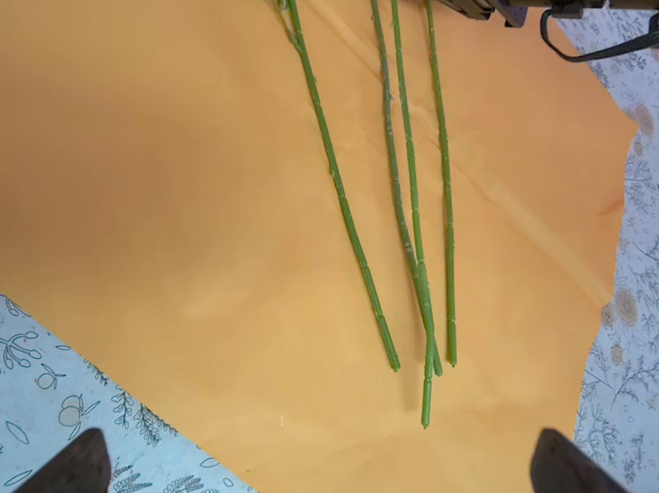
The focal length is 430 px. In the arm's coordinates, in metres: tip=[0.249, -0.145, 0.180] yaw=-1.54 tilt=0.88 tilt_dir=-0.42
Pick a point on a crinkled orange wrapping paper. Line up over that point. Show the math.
Crinkled orange wrapping paper: at (29, 51)
Where the gripper would land: (173, 392)
Offset right in the image: about -0.095 m
Offset up in the image: about 0.170 m
Image right, in the arm's axes = (cos(yaw), sin(yaw)) = (cos(-1.54), sin(-1.54)) = (0.031, -1.000)
Image up, in the arm's axes = (-sin(yaw), cos(yaw)) = (1.000, 0.031)
Move = offset right * image right + offset up * image up = -0.095 * (0.031, -1.000) + 0.170 * (1.000, 0.031) = (0.167, 0.100) m
New position = tip + move = (0.249, -0.145) + (0.167, 0.100) = (0.416, -0.045) m
Length of the move = sqrt(0.167^2 + 0.100^2) = 0.195 m
Lined up already (within 0.02 m)? 0.195 >= 0.02, so no
